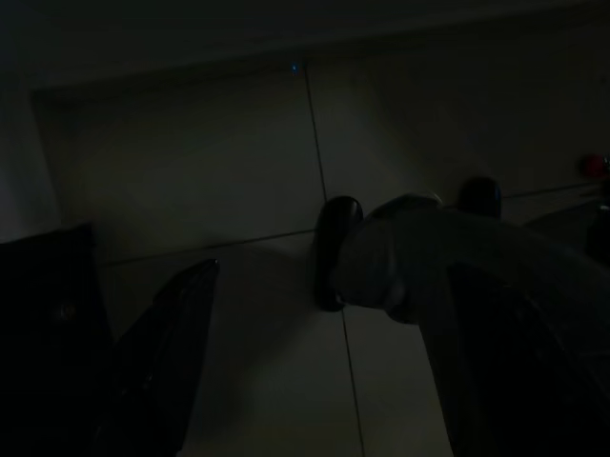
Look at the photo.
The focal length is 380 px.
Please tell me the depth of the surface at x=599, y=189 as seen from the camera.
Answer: The depth is 651 millimetres.
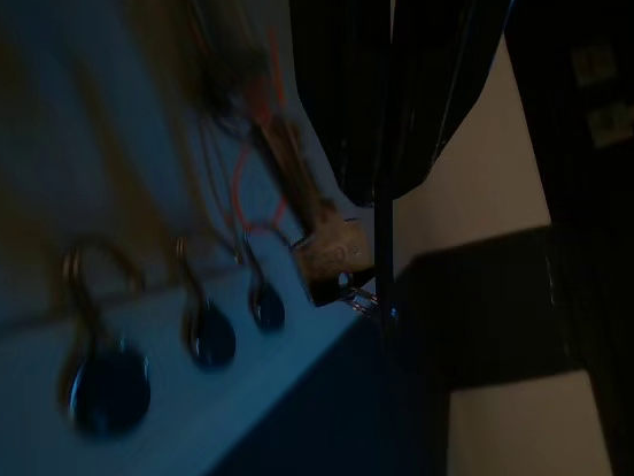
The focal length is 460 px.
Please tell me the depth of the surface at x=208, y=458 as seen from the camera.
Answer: The depth is 132 millimetres.
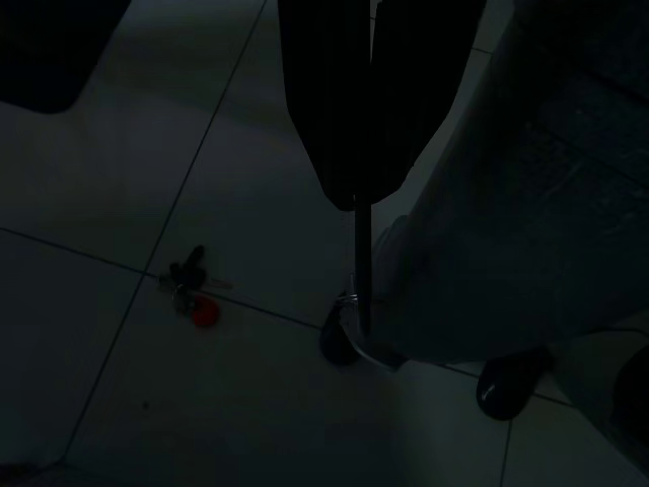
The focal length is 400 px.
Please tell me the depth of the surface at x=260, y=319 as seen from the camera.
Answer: The depth is 574 millimetres.
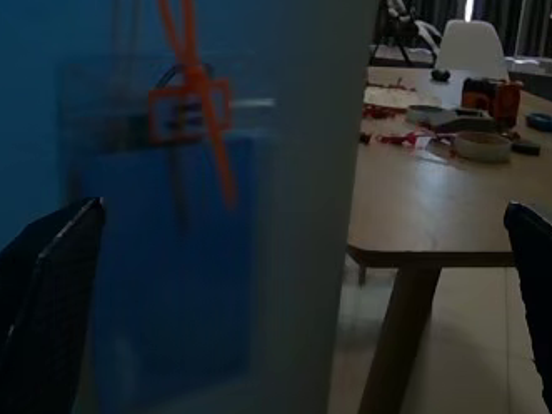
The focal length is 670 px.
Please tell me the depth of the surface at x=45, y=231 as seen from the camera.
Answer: The depth is 91 millimetres.
